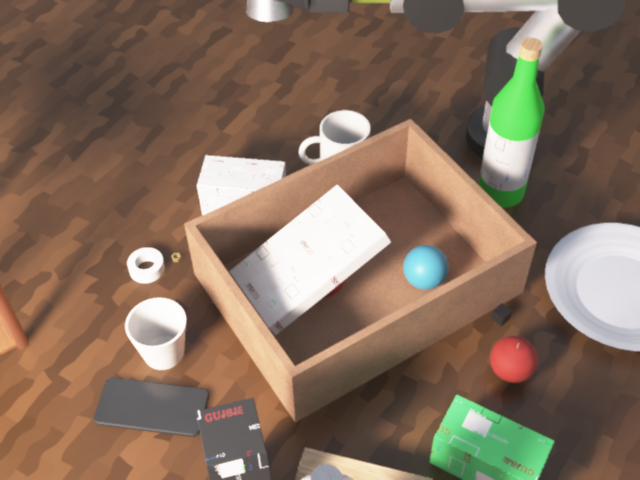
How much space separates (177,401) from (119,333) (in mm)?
153

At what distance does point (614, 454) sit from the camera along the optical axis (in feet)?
3.819

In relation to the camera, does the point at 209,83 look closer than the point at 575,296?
No

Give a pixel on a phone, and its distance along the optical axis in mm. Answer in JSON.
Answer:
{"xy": [151, 406], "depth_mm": 1210}

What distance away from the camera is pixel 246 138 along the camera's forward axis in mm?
1549

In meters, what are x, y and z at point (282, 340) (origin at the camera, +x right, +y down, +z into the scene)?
(-0.054, 0.146, 1.280)

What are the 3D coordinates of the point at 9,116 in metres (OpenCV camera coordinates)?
(-0.560, -0.223, 1.594)

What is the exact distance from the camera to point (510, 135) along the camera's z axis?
1.316 m

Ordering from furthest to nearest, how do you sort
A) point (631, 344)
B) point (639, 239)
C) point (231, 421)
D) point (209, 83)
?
1. point (209, 83)
2. point (639, 239)
3. point (631, 344)
4. point (231, 421)

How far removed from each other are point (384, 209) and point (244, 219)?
9.72 inches

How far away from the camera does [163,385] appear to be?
123.1cm

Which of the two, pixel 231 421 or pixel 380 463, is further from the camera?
pixel 380 463

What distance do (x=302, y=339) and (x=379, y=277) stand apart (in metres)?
0.160

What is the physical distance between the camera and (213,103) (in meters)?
1.607

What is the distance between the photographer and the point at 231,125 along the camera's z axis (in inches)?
61.82

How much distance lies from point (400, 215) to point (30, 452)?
0.657 meters

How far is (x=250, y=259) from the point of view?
1.311 meters

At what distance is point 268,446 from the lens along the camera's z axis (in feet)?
3.868
